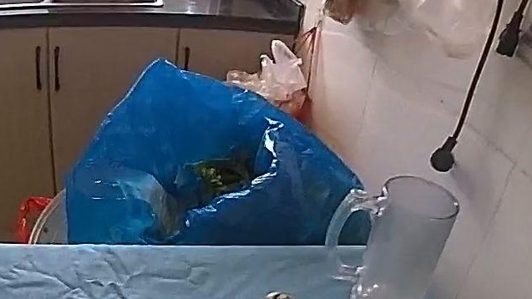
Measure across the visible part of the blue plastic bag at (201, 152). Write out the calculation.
Real span ≈ 39.6 cm
Edges: (85, 151), (334, 154)
Span in pixels = √((334 - 85)² + (154 - 151)²) = 249 px
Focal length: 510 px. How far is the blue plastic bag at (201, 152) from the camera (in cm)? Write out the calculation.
Distance from the camera = focal length · real span / span in pixels = 510 · 39.6 / 249 = 81.1 cm
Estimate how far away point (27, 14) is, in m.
1.186
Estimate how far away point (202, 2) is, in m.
1.449
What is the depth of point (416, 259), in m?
0.504
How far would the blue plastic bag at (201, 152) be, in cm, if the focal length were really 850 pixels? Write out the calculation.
Distance from the camera = focal length · real span / span in pixels = 850 · 39.6 / 249 = 135.2 cm
